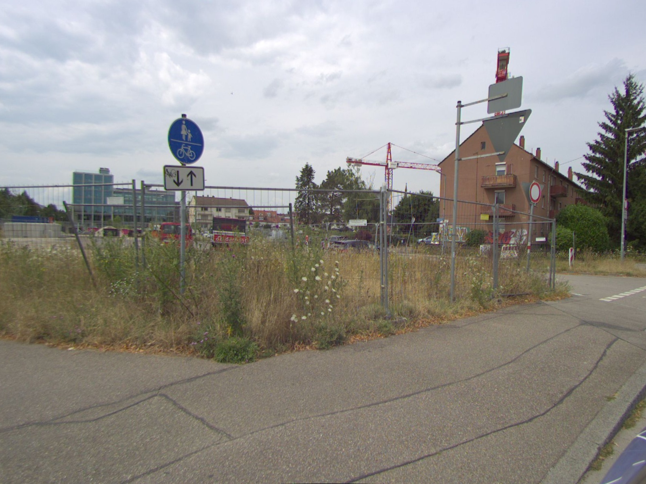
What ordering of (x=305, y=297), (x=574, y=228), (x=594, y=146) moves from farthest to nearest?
(x=594, y=146) → (x=574, y=228) → (x=305, y=297)

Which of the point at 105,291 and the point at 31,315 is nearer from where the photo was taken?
the point at 31,315

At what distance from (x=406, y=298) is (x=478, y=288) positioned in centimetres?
189

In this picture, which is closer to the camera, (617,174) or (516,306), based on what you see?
(516,306)

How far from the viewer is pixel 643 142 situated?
42.6 meters

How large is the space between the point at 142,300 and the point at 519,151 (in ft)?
136

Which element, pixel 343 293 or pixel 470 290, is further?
pixel 470 290

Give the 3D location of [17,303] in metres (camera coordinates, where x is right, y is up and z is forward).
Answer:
(-3.93, -0.76, 5.22)

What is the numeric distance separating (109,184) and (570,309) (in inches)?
326

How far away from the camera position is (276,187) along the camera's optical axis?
18.9 ft

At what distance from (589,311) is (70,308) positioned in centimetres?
878

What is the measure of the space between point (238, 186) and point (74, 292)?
2661 millimetres

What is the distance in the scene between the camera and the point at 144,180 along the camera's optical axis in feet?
18.7

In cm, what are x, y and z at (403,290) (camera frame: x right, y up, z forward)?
(143, -83, 707)

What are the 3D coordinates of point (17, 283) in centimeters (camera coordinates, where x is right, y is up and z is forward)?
(-461, -60, 613)

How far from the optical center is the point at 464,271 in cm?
808

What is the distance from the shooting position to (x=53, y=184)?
19.8ft

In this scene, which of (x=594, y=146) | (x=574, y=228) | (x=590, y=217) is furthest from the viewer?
(x=594, y=146)

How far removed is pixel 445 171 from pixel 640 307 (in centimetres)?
3715

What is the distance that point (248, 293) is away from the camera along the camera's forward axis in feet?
17.9

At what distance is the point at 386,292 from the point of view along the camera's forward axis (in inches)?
240

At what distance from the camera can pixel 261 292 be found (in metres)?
5.26

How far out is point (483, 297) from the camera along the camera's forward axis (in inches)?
298
